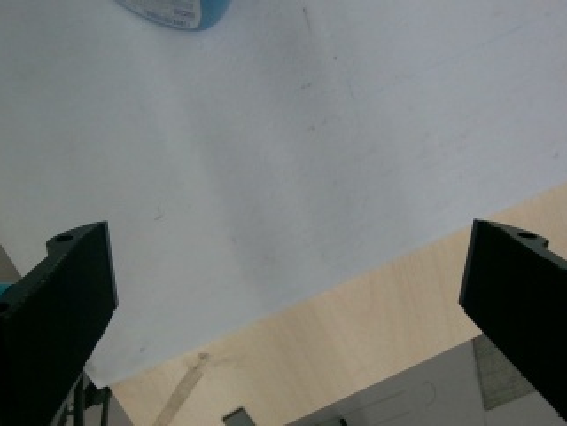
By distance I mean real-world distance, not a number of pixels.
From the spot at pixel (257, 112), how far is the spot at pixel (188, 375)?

20.9 cm

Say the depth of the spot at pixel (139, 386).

29.1 cm

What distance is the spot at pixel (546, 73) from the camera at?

29.4 cm

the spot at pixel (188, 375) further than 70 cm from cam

no

